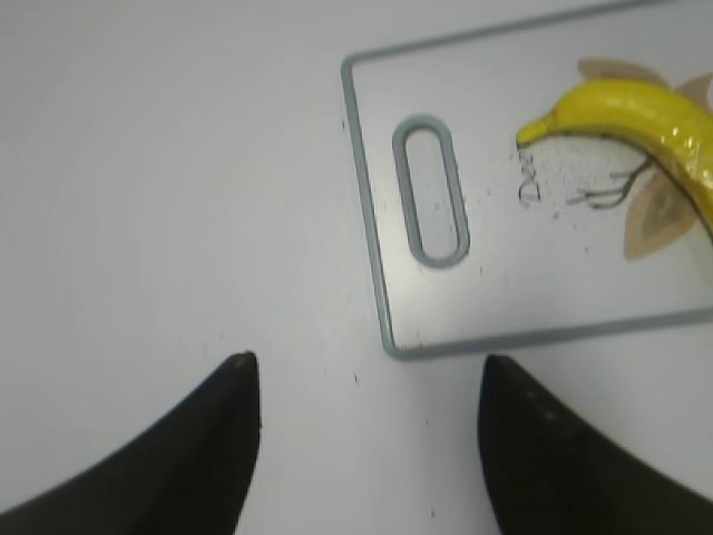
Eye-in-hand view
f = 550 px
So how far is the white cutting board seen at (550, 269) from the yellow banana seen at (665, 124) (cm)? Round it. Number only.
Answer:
11
